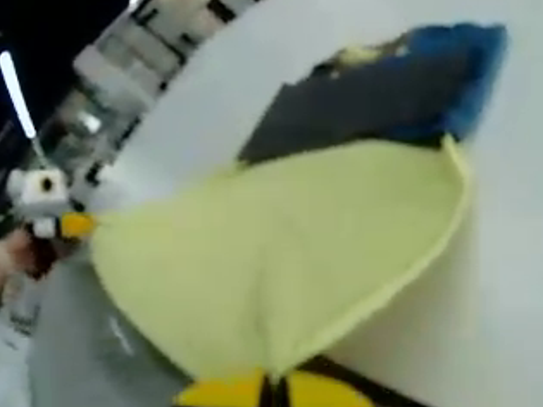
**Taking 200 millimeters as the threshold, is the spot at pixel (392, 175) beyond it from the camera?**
yes

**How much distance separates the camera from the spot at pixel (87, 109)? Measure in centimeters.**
Close to 519.4 centimeters.

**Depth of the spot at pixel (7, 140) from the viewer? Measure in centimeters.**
Depth: 465.8 centimeters.

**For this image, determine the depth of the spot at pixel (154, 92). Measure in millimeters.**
The spot at pixel (154, 92) sits about 5594 millimeters away.

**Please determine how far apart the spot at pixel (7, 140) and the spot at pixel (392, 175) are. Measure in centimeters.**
Somewhere around 625.1 centimeters.

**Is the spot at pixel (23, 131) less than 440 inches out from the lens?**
yes

